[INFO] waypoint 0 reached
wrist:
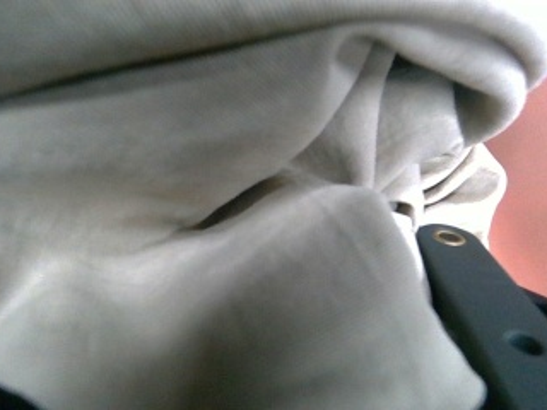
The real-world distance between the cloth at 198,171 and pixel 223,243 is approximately 15 millimeters.
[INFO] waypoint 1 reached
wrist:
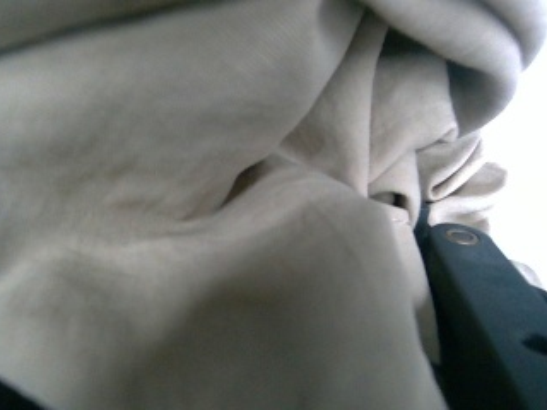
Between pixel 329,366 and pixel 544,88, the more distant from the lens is pixel 544,88.
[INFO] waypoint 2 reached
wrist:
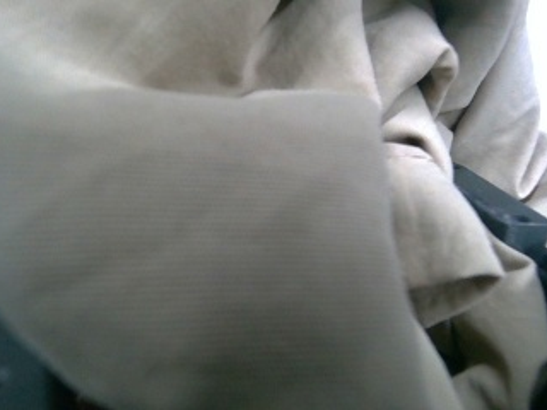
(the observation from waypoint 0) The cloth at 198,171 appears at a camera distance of 71 millimeters.
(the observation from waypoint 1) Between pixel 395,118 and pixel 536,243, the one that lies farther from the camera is pixel 536,243.
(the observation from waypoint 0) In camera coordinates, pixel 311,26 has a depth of 69 millimeters.
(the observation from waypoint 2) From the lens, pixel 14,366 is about 60 millimeters away.
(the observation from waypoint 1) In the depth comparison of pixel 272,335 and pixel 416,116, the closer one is pixel 272,335.
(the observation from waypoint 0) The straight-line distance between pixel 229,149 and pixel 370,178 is 34 millimeters.
